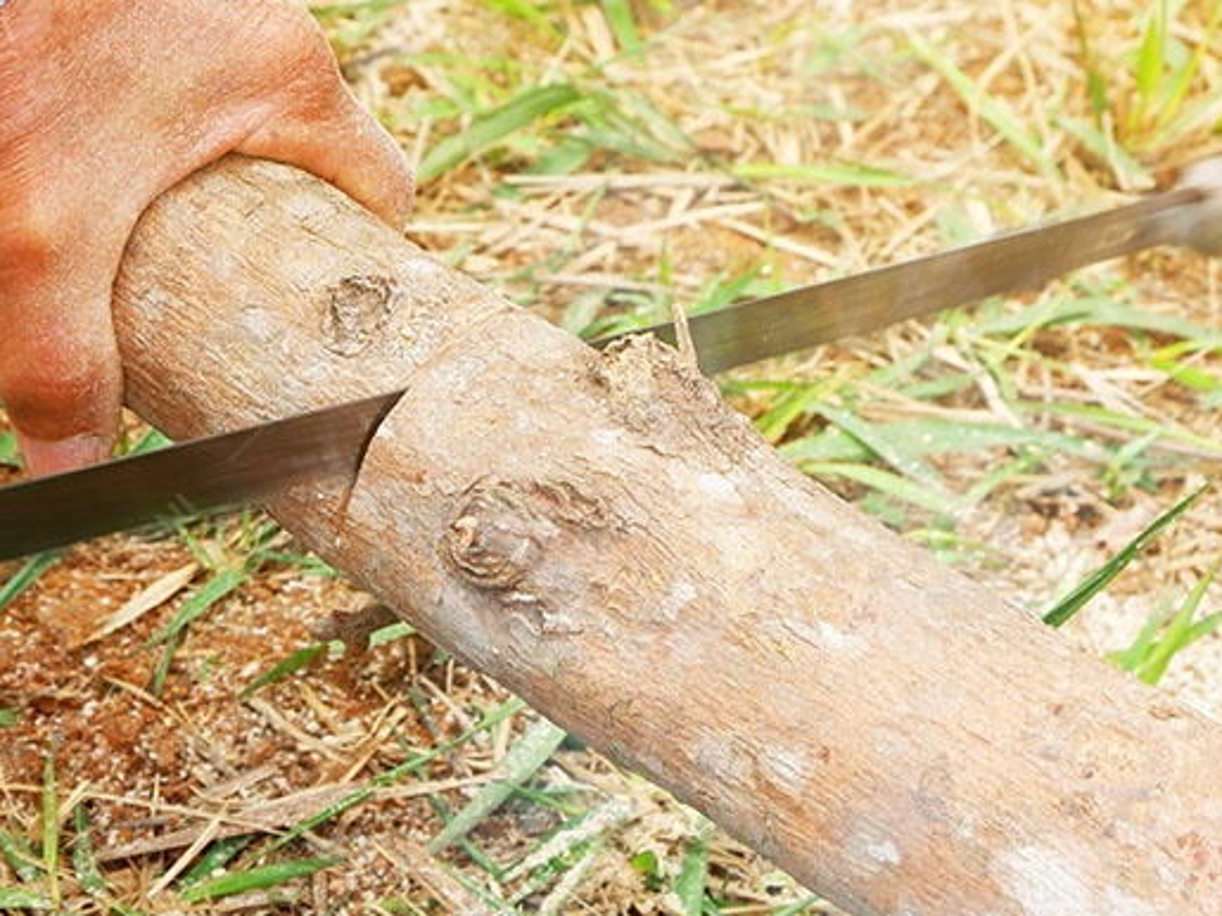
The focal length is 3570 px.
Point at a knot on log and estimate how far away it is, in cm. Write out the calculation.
Position in the image: (513, 530)
Endpoints: (437, 558), (592, 499)
Size in the image = √((592 - 437)² + (558 - 499)²) = 166 px
Actual size ≈ 3.6 cm
Depth = focal length · actual size / size in the image = 3570 · 3.6 / 166 = 77.4 cm
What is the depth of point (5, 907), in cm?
100.0
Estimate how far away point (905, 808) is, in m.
0.75
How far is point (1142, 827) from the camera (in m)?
0.73
